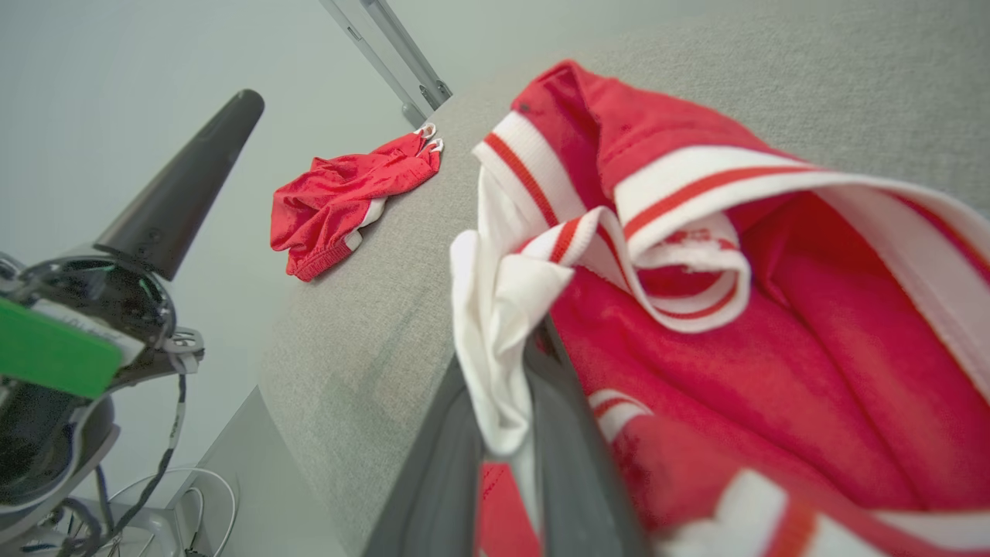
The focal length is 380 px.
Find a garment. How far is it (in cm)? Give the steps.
Location: (328, 203)
Edge pixels: (279, 250), (430, 124)
Size in the image = sqrt((430 - 279)^2 + (250 - 124)^2) = 197 px
Physical size ≈ 23.2 cm
Depth = focal length * physical size / size in the image = 380 * 23.2 / 197 = 44.8 cm
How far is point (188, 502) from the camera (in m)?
0.793
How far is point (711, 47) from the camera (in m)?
0.282
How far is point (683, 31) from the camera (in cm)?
32.0
